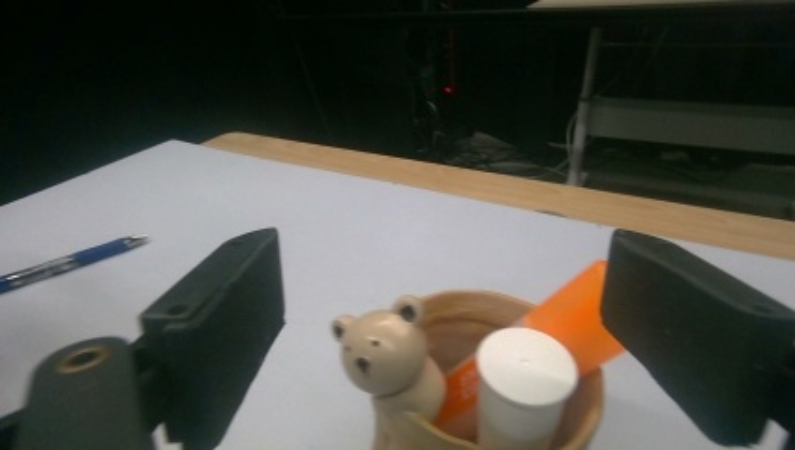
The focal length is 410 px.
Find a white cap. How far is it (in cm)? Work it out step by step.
Position in the image: (524, 374)
Edge pixels: (479, 389), (574, 389)
Size in pixels = 574 - 479 = 95 px
Real size ≈ 2.5 cm
Distance = focal length × real size / size in pixels = 410 × 2.5 / 95 = 10.8 cm
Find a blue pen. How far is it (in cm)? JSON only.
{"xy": [72, 261], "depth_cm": 34.5}
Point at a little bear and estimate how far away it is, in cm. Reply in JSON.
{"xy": [379, 360], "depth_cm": 11.8}
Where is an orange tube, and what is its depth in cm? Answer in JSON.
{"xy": [563, 314], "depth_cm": 12.4}
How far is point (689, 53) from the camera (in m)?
1.538
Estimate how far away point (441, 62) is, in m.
1.953
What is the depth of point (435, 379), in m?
0.131
